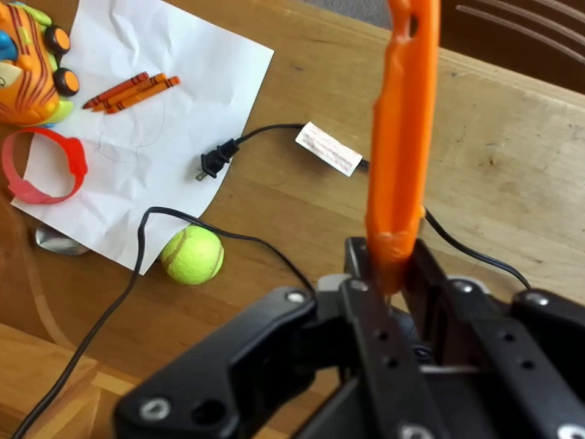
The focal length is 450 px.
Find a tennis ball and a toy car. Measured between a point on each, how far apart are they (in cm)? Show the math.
Tennis ball: at (193, 252), depth ≈ 44.9 cm
Toy car: at (22, 83), depth ≈ 43.6 cm
Gap across the image ≈ 23.2 cm
Depth gap = 44.9 - 43.6 = 1.3 cm
Total distance = √(gap across the image² + depth gap²) = √(23.2² + 1.3²) = 23.2 cm
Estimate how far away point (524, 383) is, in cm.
8.2
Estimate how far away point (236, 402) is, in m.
0.09
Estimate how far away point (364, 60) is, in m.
0.45
